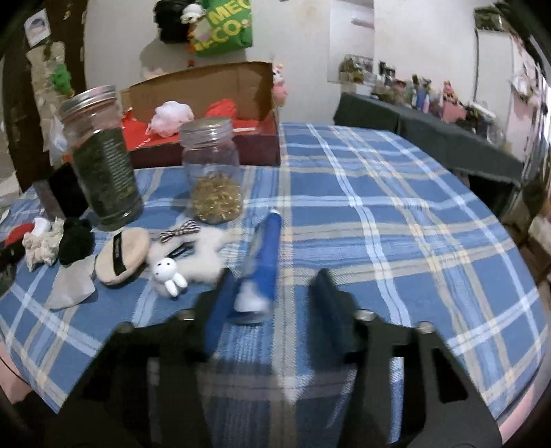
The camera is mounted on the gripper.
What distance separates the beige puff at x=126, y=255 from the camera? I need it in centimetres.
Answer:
Around 11 centimetres.
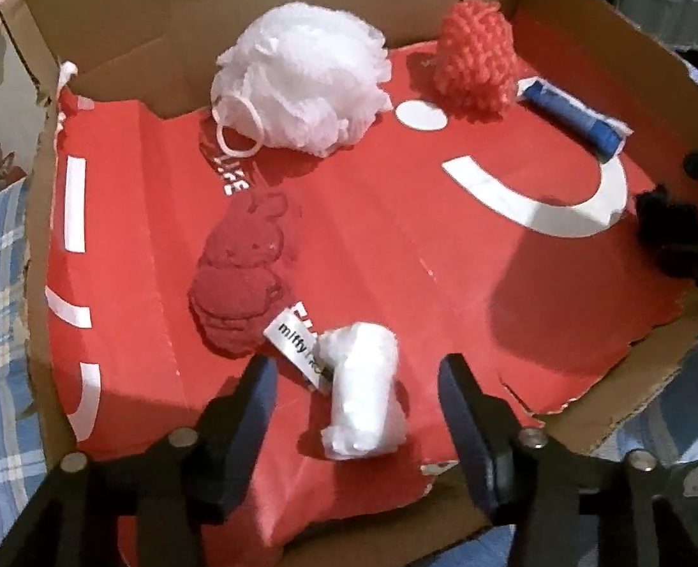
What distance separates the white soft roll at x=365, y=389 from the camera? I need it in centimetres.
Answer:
Around 13 centimetres.
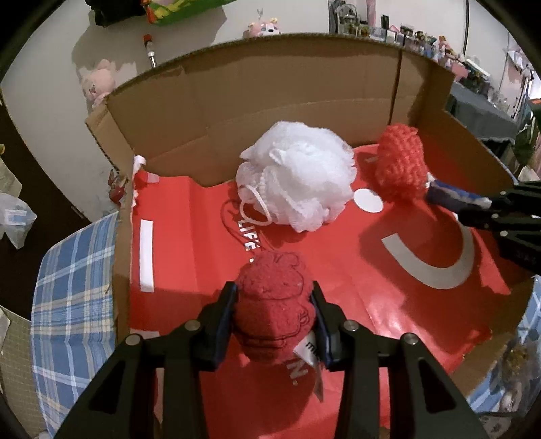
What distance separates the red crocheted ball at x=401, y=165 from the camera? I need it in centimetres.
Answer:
Around 16 centimetres.
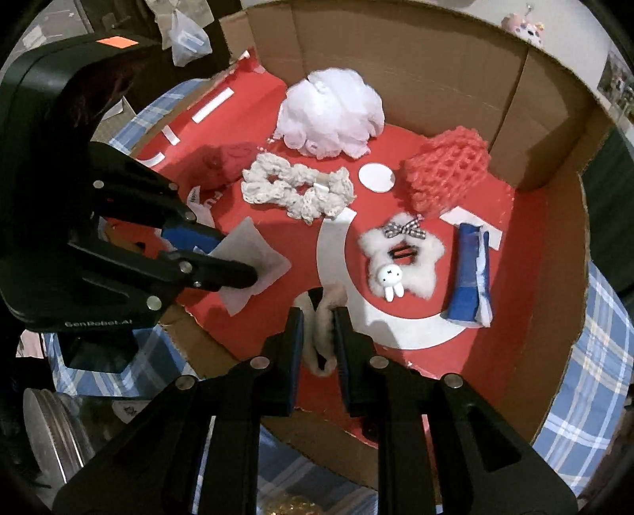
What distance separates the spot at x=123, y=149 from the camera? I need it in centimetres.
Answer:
Around 30 centimetres.
